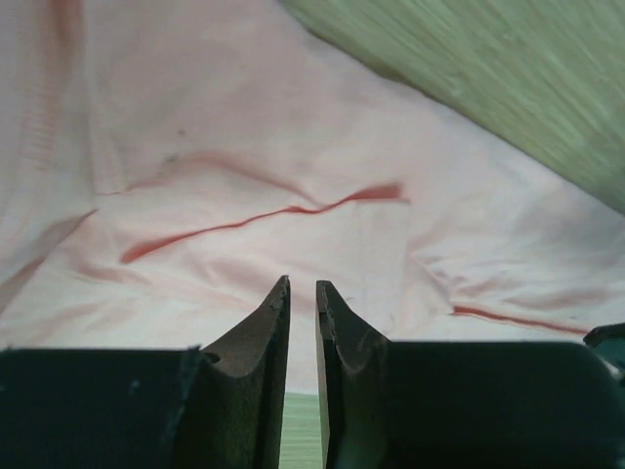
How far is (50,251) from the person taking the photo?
17.6 centimetres

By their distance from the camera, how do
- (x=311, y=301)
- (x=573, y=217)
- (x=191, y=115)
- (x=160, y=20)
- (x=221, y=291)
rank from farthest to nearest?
1. (x=573, y=217)
2. (x=311, y=301)
3. (x=221, y=291)
4. (x=191, y=115)
5. (x=160, y=20)

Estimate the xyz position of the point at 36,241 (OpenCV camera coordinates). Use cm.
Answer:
(-12.5, 0.2, 17.1)

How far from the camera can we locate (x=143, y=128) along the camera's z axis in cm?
15.7

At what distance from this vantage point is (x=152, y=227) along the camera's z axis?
18.4cm

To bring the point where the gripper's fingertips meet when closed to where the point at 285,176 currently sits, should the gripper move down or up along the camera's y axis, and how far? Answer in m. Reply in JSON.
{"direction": "up", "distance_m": 0.048}

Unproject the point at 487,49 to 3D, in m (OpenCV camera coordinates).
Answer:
(0.084, -0.090, 0.183)

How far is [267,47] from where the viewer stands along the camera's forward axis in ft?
0.499

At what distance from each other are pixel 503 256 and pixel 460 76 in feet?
0.477

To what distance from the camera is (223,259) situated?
208 mm

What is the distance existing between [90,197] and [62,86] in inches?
1.86

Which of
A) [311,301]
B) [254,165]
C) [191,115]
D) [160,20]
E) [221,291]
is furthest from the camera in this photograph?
[311,301]

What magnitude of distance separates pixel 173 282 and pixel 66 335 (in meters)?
0.065

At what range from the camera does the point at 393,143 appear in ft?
0.650

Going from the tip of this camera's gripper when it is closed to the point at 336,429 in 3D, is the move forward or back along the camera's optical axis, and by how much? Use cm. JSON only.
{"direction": "back", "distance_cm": 8.7}

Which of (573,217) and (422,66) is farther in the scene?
(573,217)

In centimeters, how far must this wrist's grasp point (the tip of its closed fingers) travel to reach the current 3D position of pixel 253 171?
6.5

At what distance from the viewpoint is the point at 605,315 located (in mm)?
401

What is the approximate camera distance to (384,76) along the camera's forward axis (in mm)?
175

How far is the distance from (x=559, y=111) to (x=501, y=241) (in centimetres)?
9.1

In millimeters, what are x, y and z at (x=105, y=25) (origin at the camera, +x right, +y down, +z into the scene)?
(-73, -75, 134)

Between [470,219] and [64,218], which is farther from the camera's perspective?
[470,219]

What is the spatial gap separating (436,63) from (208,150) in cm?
11.4

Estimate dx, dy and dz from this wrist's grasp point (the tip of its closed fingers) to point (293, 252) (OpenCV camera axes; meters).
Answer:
(-0.008, -0.009, 0.072)

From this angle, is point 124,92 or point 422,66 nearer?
point 124,92

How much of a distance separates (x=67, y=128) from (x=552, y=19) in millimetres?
224

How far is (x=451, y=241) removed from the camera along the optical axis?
25.9 centimetres
